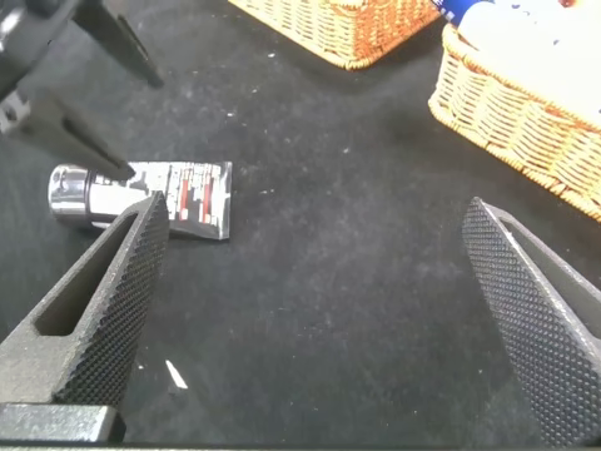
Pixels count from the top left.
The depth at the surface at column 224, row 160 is 34.1 centimeters.
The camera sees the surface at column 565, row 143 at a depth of 26.4 centimeters.
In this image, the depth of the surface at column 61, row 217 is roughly 28.7 centimeters.
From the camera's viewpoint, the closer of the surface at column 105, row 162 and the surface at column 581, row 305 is the surface at column 581, row 305.
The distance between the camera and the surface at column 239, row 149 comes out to 34.7 centimeters.
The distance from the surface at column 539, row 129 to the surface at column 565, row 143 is 1.8 centimeters.
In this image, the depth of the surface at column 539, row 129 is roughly 27.4 centimeters.
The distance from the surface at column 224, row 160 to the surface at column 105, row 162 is 12.1 centimeters.
